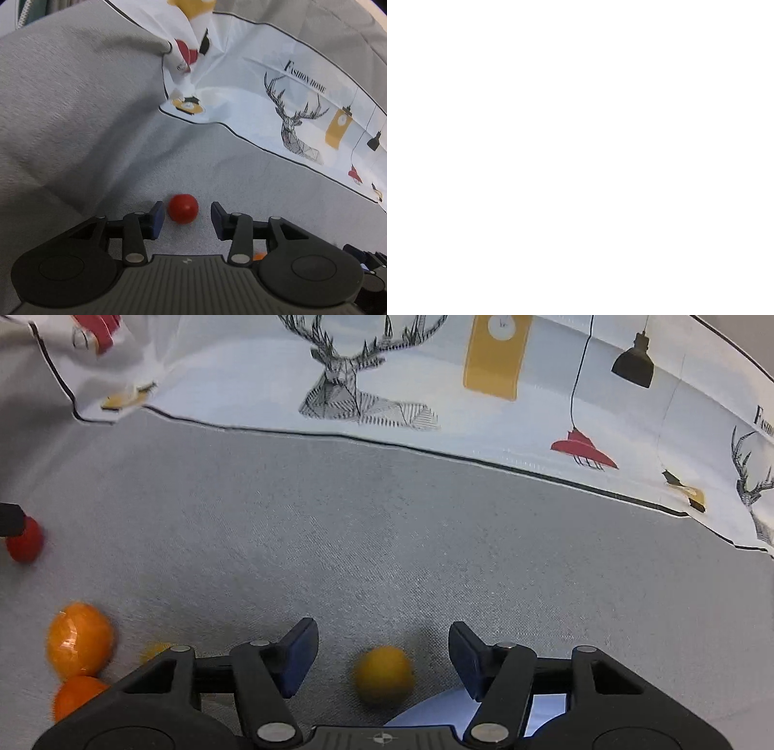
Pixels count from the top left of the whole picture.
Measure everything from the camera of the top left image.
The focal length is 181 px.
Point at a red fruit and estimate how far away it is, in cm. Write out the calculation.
Pixel: (183, 207)
Edges: (183, 193), (183, 225)
Span in pixels = 225 - 193 = 32 px
Real span ≈ 3.2 cm
Depth = focal length × real span / span in pixels = 181 × 3.2 / 32 = 18.1 cm
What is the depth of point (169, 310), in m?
0.037
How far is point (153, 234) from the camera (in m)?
0.098
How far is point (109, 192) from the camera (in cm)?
18.9
